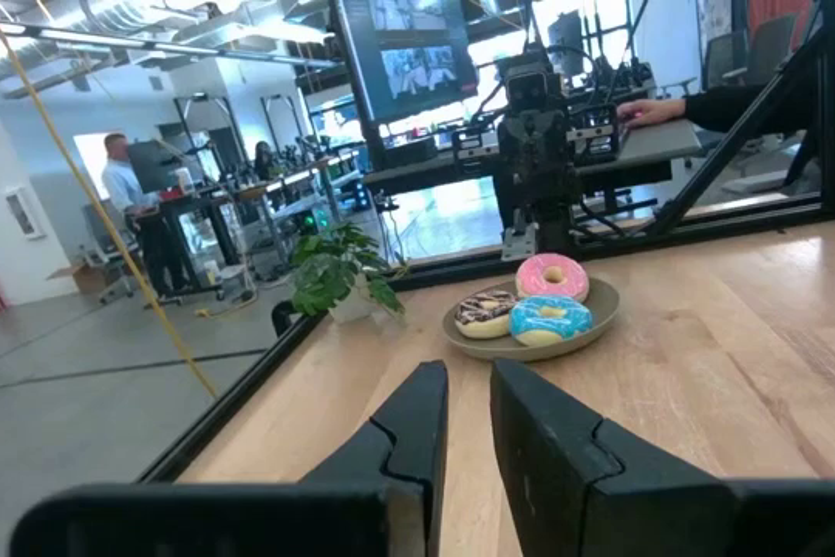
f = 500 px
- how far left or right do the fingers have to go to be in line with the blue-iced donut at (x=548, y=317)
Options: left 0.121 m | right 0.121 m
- right 0.121 m
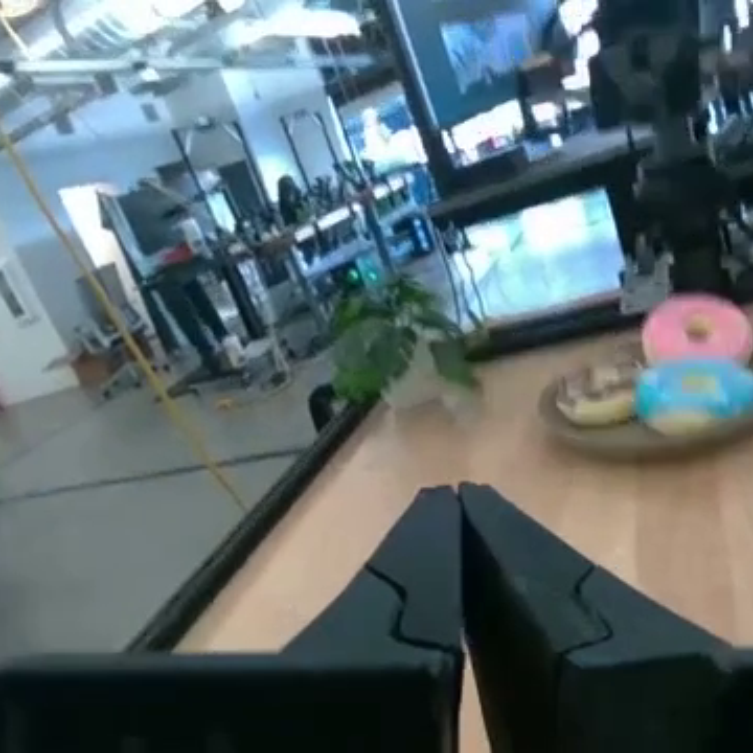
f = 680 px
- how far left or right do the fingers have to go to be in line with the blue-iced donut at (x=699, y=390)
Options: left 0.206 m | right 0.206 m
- right 0.206 m
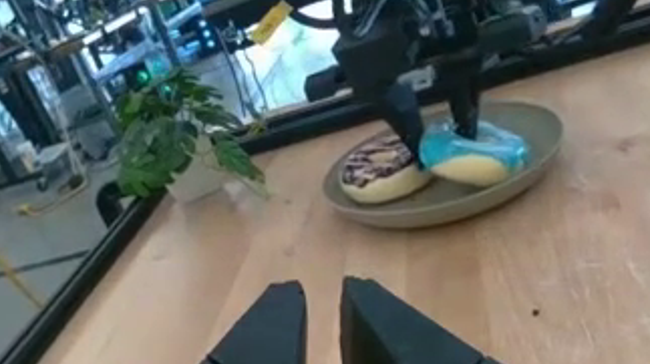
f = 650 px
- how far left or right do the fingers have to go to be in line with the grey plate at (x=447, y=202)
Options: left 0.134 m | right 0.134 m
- right 0.134 m
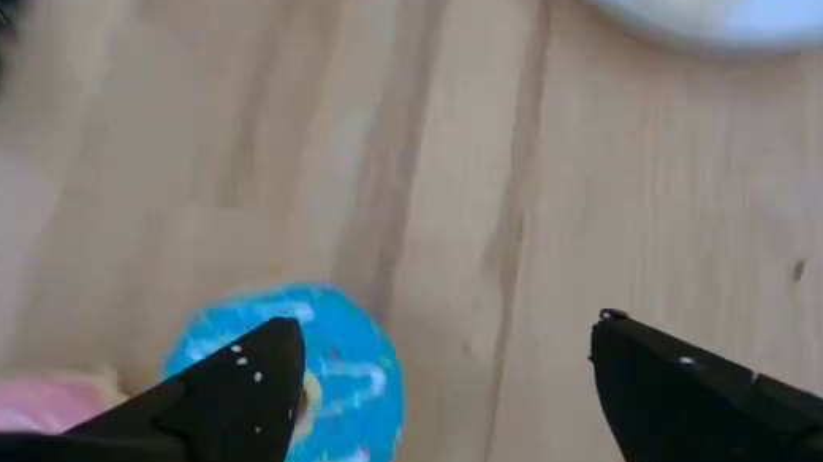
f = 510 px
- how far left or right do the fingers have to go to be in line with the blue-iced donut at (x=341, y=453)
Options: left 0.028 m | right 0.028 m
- left 0.028 m
